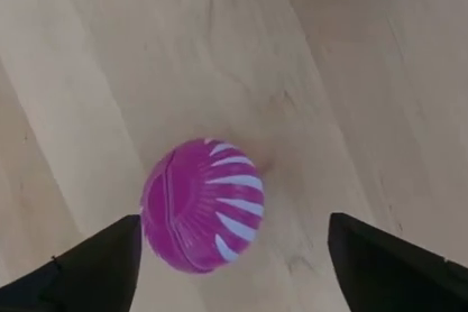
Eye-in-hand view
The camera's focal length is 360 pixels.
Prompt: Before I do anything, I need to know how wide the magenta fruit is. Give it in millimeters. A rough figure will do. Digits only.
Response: 53

